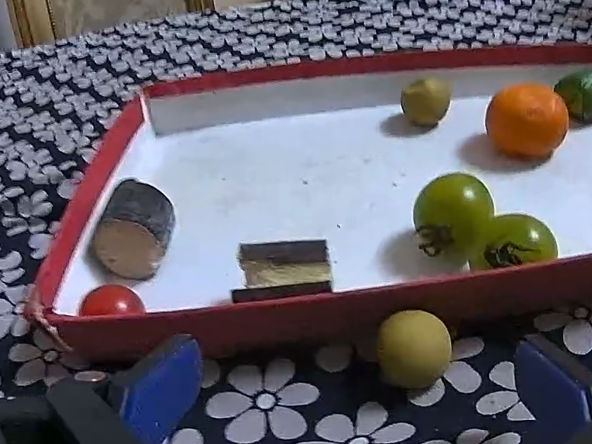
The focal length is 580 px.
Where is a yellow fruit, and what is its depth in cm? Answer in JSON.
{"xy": [413, 349], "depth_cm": 18.3}
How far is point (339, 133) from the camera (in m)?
0.34
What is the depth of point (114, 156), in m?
0.29
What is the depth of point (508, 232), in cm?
21.0
